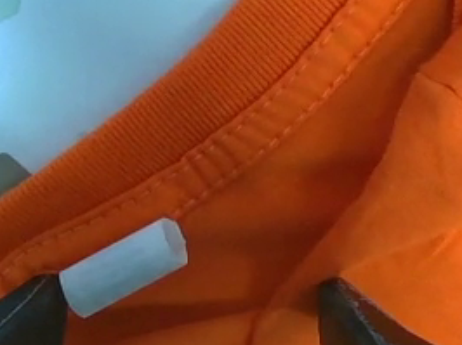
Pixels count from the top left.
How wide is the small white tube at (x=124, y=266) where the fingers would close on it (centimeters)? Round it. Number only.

1

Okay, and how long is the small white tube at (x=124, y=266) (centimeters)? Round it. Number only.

3

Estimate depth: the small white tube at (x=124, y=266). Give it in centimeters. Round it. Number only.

14

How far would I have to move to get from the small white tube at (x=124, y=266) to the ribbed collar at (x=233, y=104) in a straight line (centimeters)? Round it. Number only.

4

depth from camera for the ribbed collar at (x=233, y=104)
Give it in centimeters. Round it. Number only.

14

